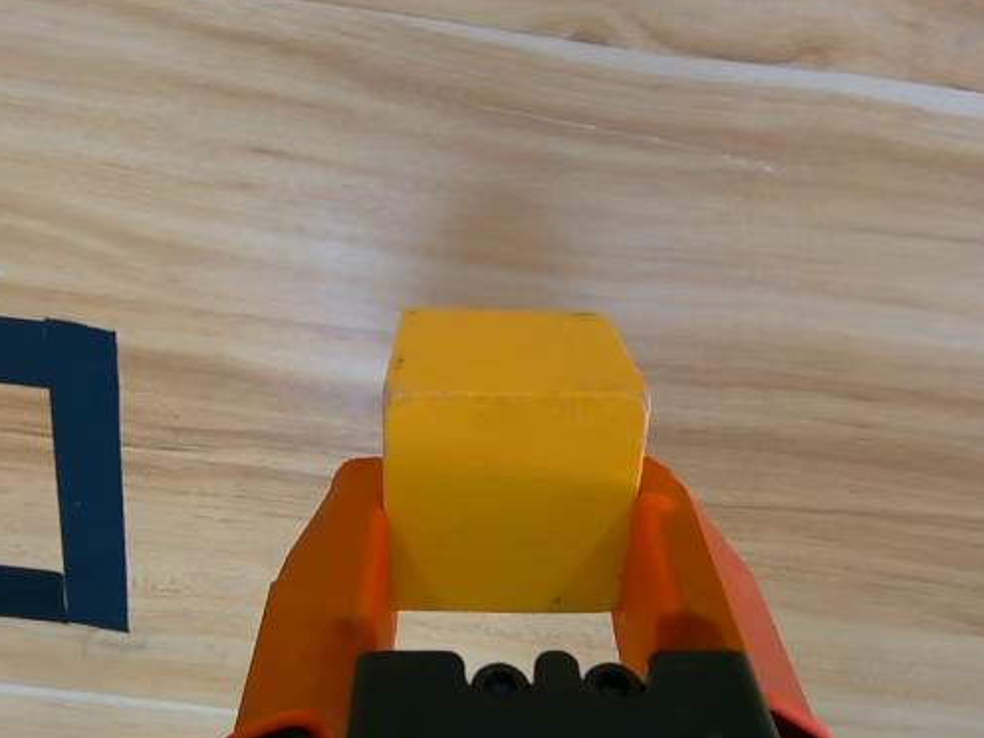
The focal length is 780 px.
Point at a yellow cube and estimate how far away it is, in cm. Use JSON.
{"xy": [514, 407], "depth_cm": 11.7}
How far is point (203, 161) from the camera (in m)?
0.197
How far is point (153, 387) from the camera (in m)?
0.221
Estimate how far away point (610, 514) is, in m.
0.126
